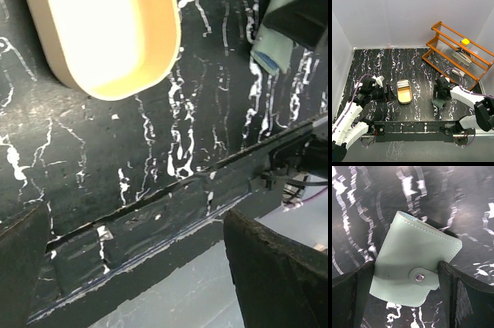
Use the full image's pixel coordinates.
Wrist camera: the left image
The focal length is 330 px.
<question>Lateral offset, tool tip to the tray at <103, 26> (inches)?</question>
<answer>left by 1.1</answer>
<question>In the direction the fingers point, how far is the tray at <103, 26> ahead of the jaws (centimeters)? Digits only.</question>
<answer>17.2</answer>
